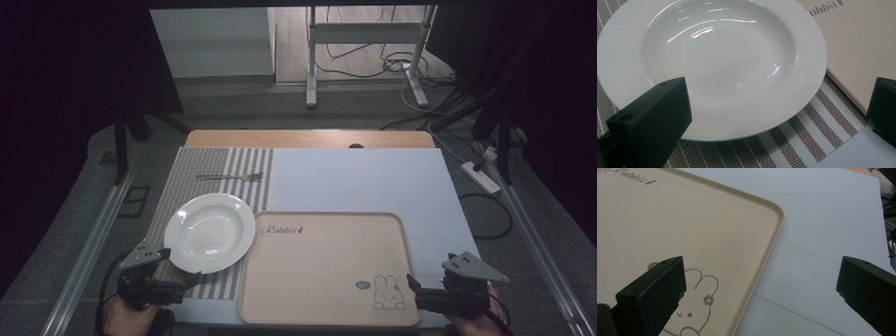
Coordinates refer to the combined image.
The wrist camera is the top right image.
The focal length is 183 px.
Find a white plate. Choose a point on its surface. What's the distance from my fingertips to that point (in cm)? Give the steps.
Where the fingertips would meet: at (775, 93), depth ≈ 10.8 cm
White plate: at (714, 63), depth ≈ 19.8 cm
Forward = object depth - fingertip depth = 19.8 - 10.8 = 9.0 cm
Right of the fingertips ≈ -6.2 cm
Down from the fingertips ≈ -3.6 cm
Straight-line distance = sqrt(forward^2 + right^2 + down^2) = sqrt(9.0^2 + (-6.2)^2 + (-3.6)^2) = 11.5 cm
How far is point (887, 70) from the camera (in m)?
0.23
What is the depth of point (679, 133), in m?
0.08
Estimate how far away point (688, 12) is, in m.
0.21
